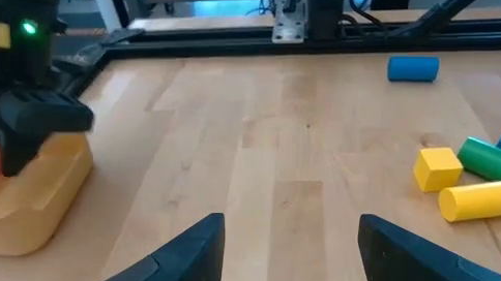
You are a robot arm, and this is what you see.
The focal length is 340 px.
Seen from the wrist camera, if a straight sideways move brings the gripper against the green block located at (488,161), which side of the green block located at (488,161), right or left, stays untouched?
right

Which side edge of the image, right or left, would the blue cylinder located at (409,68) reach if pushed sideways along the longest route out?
left

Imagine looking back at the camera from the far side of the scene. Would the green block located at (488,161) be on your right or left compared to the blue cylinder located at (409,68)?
left

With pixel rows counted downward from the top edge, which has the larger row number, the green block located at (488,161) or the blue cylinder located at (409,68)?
the green block

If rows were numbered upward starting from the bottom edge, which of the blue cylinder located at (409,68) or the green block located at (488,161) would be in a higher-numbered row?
the blue cylinder

